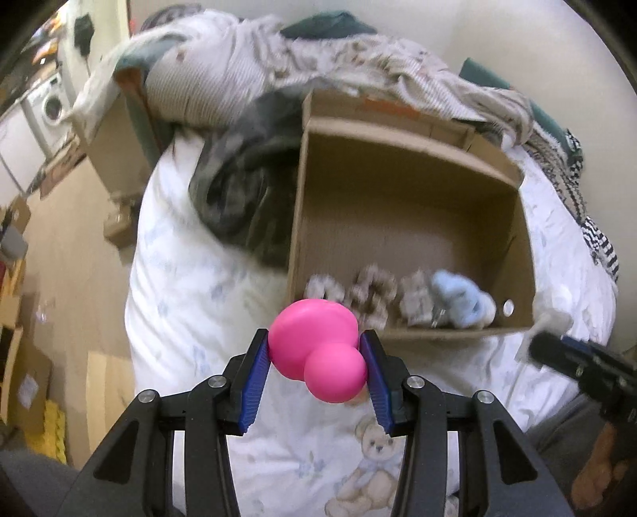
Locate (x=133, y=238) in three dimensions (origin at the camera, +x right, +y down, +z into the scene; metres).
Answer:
(-0.714, -0.127, 0.761)

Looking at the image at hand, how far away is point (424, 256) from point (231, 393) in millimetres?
291

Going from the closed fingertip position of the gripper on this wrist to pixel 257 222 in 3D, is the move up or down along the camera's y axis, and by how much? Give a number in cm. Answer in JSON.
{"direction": "up", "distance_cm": 9.0}

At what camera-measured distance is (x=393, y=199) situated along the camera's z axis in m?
0.316

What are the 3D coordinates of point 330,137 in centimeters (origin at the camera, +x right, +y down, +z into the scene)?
(1.4, -13.0, 21.5)

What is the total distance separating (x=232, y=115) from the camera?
1.141 feet

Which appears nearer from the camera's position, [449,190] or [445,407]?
[445,407]

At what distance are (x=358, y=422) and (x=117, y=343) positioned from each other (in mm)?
854

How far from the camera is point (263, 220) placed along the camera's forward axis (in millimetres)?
276

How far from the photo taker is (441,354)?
0.255 meters

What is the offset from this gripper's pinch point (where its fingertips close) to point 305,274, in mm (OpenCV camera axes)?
(-11, -30, 149)

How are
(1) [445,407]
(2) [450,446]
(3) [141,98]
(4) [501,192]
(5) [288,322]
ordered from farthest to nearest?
(3) [141,98]
(4) [501,192]
(2) [450,446]
(5) [288,322]
(1) [445,407]

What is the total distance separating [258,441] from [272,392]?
0.056m

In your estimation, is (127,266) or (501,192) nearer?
(501,192)

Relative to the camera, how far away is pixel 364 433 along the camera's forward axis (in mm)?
209

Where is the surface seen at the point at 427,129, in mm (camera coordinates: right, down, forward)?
(194, -245, 345)

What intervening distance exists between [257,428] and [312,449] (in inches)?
2.30

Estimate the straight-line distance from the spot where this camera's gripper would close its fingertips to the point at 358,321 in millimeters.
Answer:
128

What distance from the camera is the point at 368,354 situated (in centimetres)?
9.9

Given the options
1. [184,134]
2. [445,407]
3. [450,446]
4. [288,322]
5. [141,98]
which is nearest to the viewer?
[445,407]

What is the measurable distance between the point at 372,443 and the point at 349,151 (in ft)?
1.003

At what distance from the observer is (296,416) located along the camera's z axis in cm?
21.1

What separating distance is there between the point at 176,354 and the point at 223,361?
5.5 centimetres

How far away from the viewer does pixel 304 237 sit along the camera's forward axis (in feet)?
0.957

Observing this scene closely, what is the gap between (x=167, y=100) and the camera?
0.975ft

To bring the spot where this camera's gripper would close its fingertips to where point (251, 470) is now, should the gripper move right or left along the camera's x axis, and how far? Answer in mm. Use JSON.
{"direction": "left", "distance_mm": 63}

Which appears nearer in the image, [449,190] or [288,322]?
[288,322]
